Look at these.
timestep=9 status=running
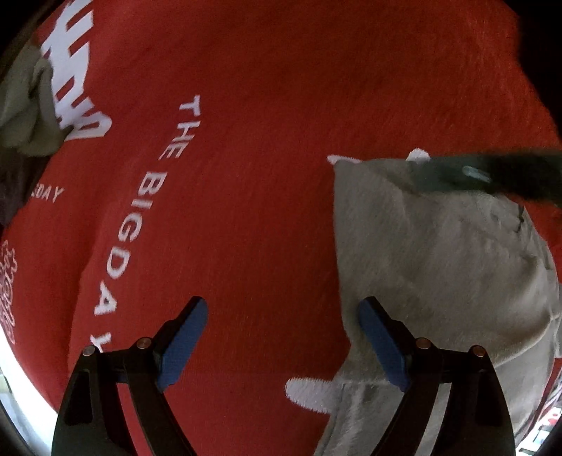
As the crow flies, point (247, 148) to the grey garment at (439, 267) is 19 cm.
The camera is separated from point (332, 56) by 13 cm.
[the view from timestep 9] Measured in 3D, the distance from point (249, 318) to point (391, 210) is 12 cm.
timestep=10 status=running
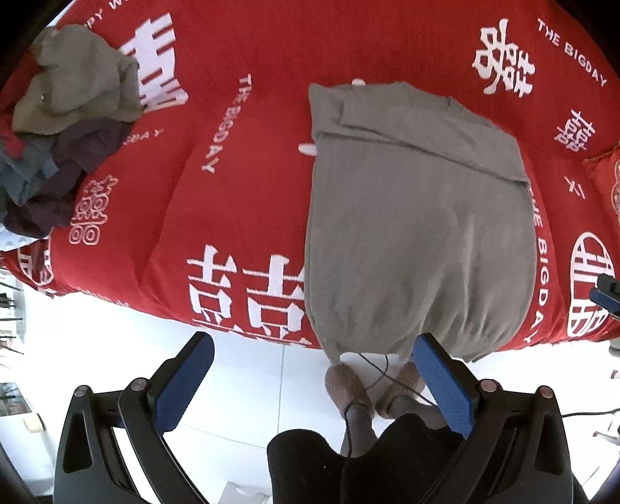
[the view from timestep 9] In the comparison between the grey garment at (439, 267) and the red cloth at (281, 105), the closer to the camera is the grey garment.
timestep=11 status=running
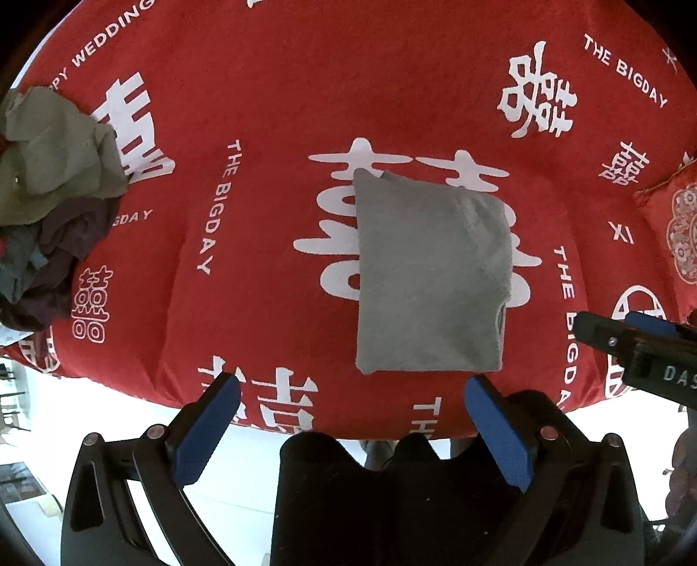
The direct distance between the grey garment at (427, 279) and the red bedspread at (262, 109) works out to 40 cm.
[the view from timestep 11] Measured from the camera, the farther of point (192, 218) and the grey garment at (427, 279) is point (192, 218).
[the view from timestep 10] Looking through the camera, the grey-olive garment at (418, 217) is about 30 cm away.
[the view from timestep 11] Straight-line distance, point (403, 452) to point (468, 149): 55 cm.
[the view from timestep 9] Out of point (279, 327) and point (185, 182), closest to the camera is point (279, 327).
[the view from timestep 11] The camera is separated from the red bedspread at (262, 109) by 37 cm.
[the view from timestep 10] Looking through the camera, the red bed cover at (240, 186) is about 36 cm away.
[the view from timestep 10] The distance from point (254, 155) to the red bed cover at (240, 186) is 6 cm.
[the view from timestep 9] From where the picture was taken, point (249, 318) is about 13 cm away.
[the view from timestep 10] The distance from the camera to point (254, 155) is 37 cm.
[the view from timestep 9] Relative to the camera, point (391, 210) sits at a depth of 14 cm.
